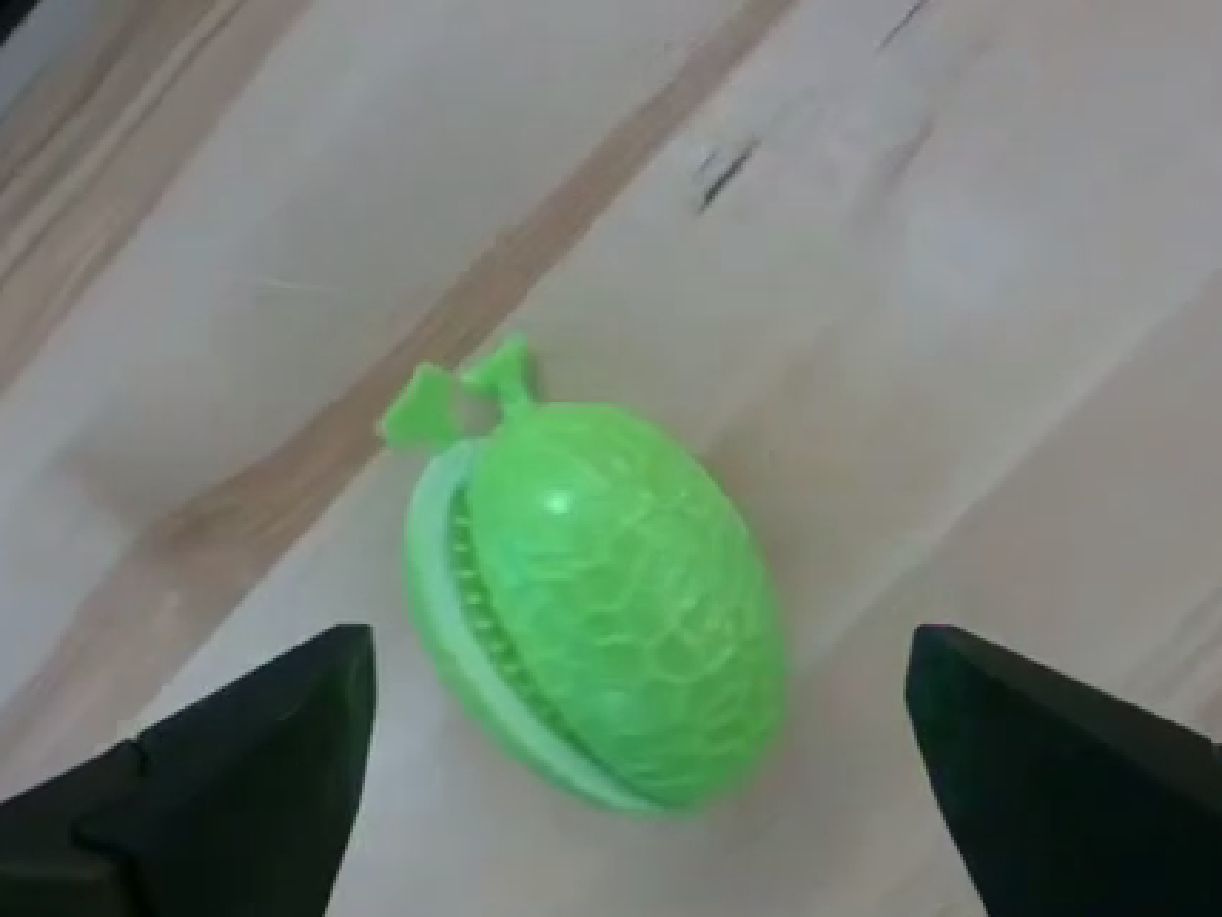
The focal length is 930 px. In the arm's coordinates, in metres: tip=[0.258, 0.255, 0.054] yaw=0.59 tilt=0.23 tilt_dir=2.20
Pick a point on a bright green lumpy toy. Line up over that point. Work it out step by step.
Bright green lumpy toy: at (588, 573)
Spot straight below the gripper: (650, 624)
Offset right in the picture ~ -0.009 m
Offset up in the picture ~ 0.007 m
Picture right, in the arm's axes = (cos(yaw), sin(yaw)) = (cos(0.59), sin(0.59)) = (0.831, 0.556)
Picture up, in the arm's axes = (-sin(yaw), cos(yaw)) = (-0.556, 0.831)
Move = offset right * picture right + offset up * picture up = -0.009 * (0.831, 0.556) + 0.007 * (-0.556, 0.831) = (-0.011, 0.001) m
Target = tip + move = (0.258, 0.255) + (-0.011, 0.001) = (0.247, 0.256) m
Length of the move = sqrt((-0.011)**2 + 0.001**2) = 0.011 m
Lined up before the move (within 0.02 m)? 0.011 < 0.02, so yes
